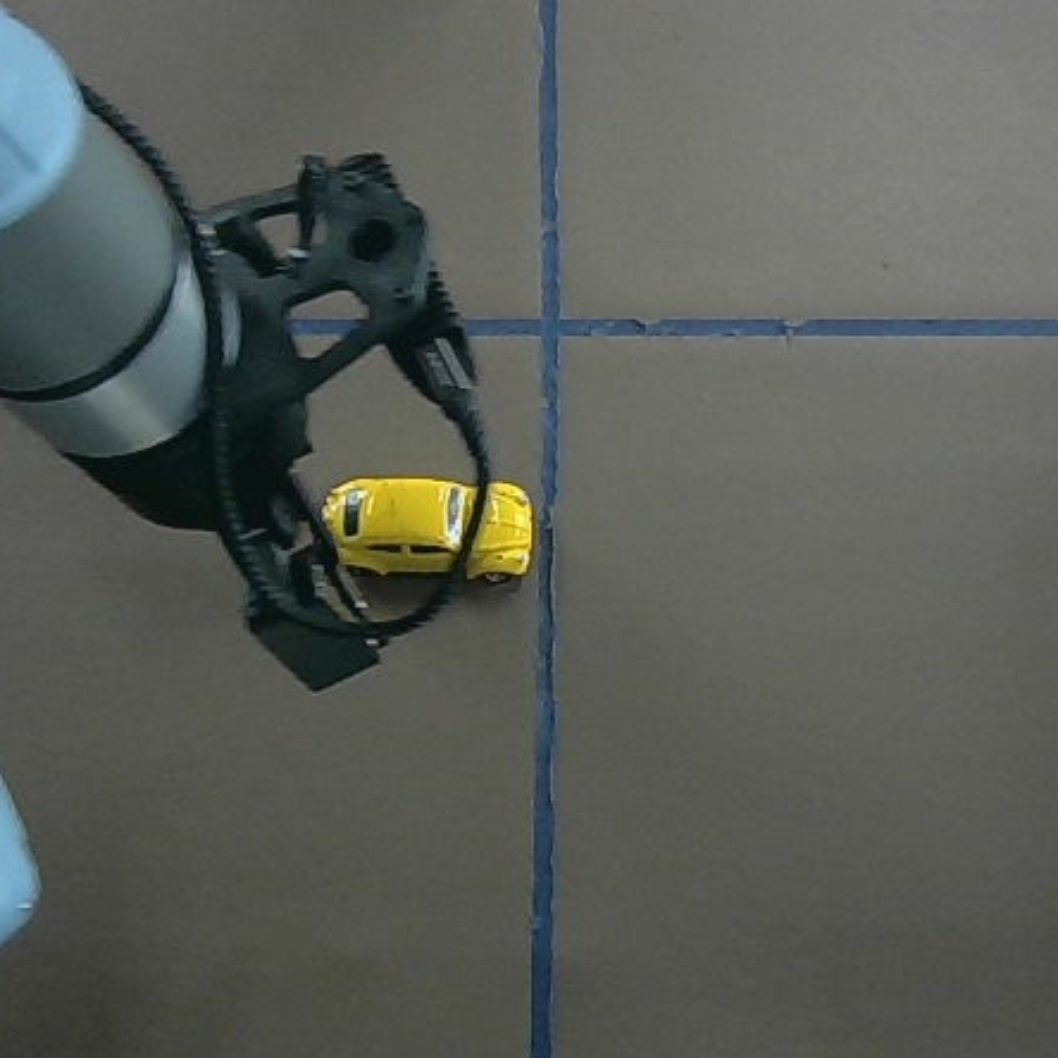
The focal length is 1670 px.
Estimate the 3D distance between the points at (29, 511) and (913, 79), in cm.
54.6
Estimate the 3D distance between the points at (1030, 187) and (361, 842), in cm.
51.2
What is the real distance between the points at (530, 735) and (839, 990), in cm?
19.0
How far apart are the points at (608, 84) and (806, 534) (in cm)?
29.2
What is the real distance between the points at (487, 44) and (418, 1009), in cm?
54.1
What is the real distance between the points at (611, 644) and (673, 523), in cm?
7.4
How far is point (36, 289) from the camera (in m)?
0.42
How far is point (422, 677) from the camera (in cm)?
83.0
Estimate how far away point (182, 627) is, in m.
0.84
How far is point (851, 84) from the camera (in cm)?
95.4
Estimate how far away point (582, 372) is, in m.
0.89
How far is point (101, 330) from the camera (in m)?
0.45
